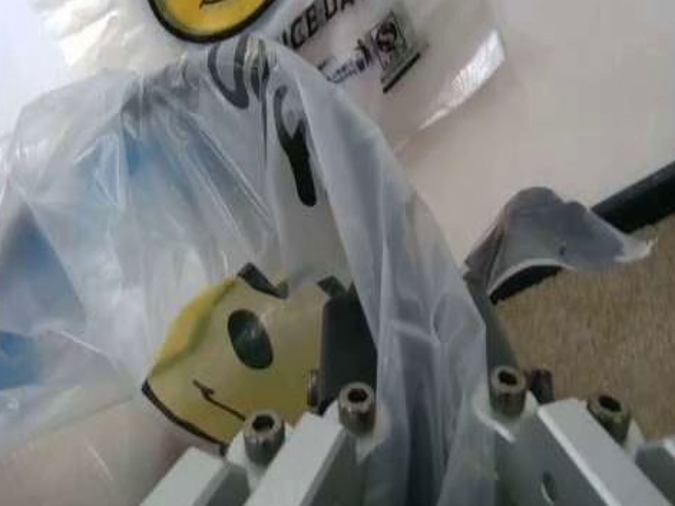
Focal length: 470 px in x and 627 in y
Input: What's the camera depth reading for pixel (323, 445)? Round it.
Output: Approximately 3 in
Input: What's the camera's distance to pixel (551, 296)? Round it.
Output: Approximately 21 in
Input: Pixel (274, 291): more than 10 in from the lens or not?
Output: No
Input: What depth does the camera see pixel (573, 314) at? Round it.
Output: Approximately 20 in
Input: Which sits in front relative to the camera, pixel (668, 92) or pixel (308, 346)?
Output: Pixel (308, 346)
